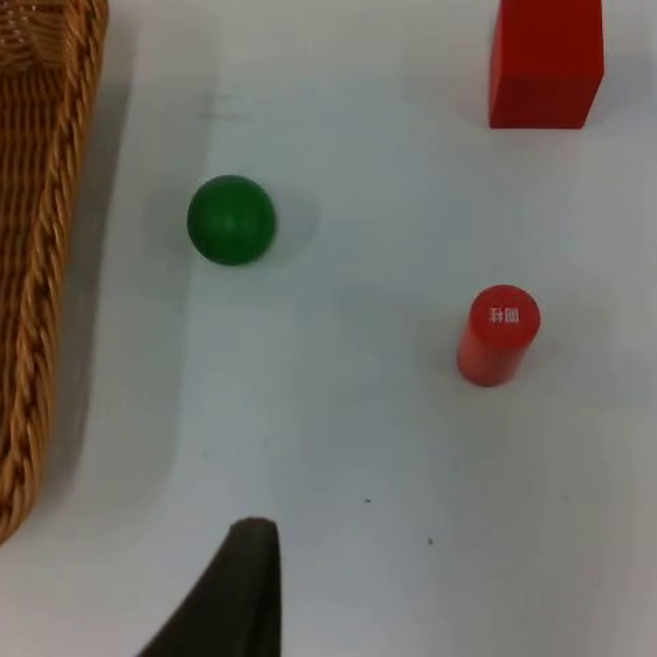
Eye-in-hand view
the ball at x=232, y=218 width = 0.044 meters
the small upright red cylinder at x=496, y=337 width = 0.027 meters
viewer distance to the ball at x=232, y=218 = 0.396 meters
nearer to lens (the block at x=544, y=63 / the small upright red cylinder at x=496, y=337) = the small upright red cylinder
